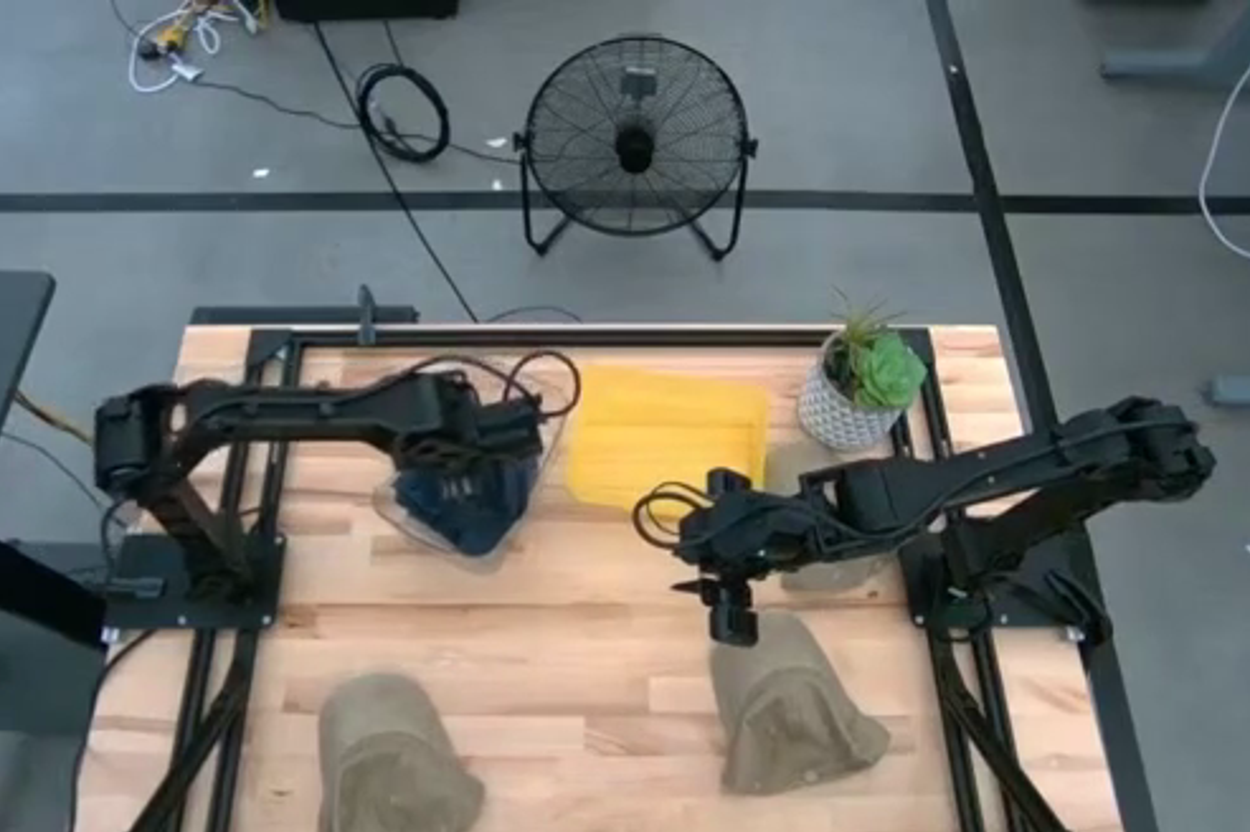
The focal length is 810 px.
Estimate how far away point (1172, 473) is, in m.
0.672
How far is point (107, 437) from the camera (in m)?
0.678
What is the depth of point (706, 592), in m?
0.818
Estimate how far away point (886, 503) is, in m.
0.688
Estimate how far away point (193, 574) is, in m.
0.897
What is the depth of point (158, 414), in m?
0.706
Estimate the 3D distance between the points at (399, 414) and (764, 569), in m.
0.378
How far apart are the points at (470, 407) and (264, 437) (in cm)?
19.4
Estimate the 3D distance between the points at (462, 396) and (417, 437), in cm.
8.3
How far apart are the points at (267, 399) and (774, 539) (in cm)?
45.1
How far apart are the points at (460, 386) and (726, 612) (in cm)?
34.3
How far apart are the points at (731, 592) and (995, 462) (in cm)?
27.4
